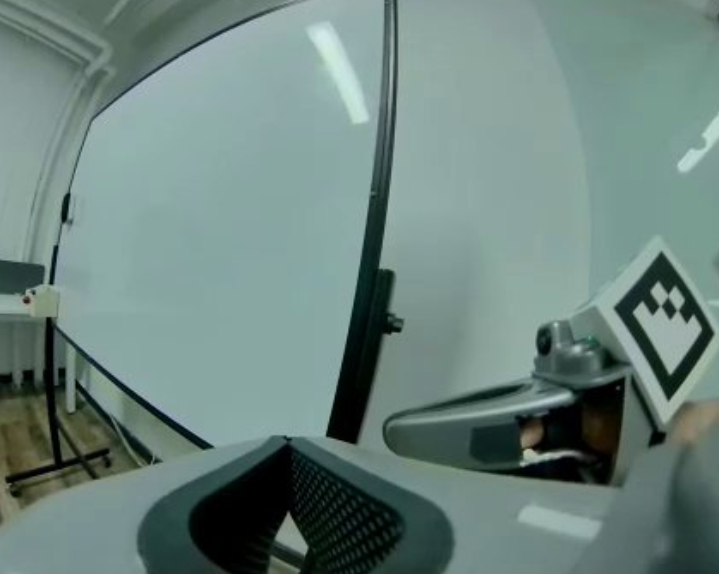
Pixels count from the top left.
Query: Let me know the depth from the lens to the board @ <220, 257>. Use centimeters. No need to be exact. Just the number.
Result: 36
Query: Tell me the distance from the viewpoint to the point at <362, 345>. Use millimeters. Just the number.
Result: 284
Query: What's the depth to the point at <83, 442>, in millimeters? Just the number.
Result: 773
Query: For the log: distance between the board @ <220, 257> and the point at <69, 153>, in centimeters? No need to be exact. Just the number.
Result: 256
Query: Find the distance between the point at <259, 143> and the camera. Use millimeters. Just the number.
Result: 376
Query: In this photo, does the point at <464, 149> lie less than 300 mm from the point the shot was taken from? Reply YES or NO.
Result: NO.
